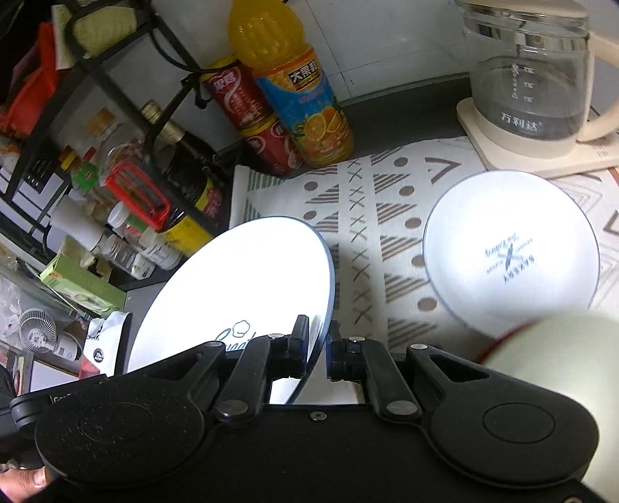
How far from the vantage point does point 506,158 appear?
25.1cm

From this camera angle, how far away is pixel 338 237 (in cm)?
31.8

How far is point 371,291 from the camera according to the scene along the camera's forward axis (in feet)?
0.893

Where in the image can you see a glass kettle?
(530, 77)

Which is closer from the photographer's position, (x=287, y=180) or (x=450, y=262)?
(x=450, y=262)

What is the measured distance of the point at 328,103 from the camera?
314 millimetres

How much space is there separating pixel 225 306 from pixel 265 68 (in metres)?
0.248

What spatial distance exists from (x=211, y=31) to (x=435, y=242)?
14.91 inches

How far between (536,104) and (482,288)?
18.4 cm

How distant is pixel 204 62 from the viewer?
313 mm

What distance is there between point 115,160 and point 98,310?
0.361m

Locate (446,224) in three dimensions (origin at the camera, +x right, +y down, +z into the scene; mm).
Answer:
(120, -29, 249)

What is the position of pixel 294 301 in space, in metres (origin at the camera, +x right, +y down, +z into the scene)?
(-0.014, 0.029, 0.177)

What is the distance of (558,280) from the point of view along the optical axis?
0.194 m

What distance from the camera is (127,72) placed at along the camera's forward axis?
29.5 cm

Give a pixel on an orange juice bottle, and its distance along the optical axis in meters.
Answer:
(298, 85), 0.279 meters

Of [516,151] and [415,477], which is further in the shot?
[516,151]

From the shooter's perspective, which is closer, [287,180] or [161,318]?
[161,318]

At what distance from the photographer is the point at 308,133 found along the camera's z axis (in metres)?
0.336

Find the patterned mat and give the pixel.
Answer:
(371, 216)
